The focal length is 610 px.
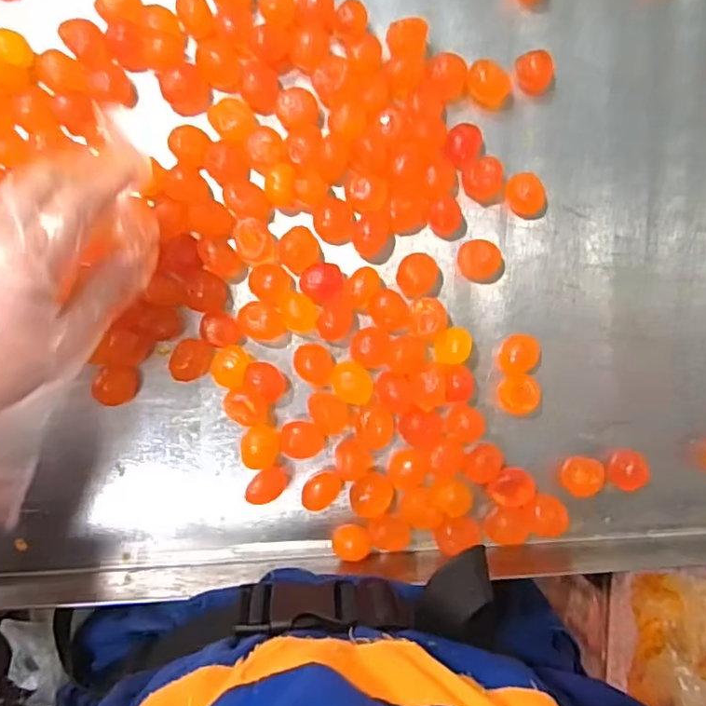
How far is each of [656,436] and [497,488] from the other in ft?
0.369

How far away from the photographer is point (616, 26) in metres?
0.395

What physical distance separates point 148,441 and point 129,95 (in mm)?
211

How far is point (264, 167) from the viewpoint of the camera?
1.194ft

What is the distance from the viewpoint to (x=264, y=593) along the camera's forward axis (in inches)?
11.99

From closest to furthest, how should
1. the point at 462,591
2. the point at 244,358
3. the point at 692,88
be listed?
1. the point at 462,591
2. the point at 244,358
3. the point at 692,88

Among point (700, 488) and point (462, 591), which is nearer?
point (462, 591)

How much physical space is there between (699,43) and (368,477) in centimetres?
35.3

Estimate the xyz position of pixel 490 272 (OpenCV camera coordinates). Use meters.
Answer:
(0.085, -0.050, 0.376)

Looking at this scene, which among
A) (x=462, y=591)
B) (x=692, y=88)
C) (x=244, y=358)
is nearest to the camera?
(x=462, y=591)

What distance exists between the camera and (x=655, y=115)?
15.60 inches

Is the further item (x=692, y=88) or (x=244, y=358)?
(x=692, y=88)

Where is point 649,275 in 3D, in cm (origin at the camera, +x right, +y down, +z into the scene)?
(19.1, -5.0, 39.2)

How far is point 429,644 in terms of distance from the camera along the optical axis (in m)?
0.281

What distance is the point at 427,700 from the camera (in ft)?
0.756

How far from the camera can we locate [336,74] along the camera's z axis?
0.364 metres

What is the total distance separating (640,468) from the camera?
37.2cm

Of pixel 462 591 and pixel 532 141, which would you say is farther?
pixel 532 141

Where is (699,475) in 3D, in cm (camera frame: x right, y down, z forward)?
(22.1, 7.8, 38.7)

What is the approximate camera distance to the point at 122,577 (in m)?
0.367

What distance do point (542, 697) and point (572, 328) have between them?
0.713 ft

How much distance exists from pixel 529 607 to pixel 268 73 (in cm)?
37.0

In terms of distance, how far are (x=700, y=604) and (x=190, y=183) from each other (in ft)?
2.322
